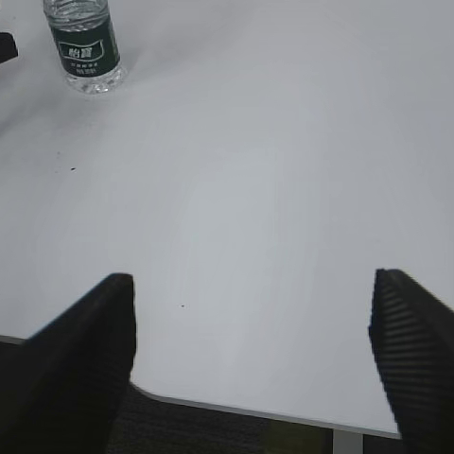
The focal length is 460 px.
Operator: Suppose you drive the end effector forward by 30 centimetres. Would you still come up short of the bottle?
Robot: yes
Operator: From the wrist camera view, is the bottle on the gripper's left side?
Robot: yes
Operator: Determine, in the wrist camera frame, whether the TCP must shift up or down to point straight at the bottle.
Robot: up
